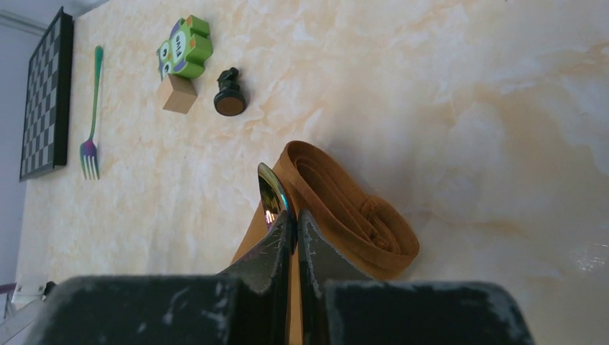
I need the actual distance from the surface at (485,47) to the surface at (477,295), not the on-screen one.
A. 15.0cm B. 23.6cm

A

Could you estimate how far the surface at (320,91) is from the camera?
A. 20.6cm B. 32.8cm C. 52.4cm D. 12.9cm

A

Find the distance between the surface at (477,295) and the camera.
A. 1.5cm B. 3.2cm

B

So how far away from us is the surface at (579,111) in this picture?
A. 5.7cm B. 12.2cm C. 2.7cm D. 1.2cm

B

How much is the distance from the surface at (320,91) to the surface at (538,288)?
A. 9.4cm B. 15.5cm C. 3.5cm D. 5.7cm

B

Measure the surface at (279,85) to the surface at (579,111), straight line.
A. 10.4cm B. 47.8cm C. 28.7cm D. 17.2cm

D

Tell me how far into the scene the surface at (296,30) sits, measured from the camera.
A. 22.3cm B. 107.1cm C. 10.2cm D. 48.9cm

A

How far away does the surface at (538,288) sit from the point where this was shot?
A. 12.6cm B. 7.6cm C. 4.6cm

A

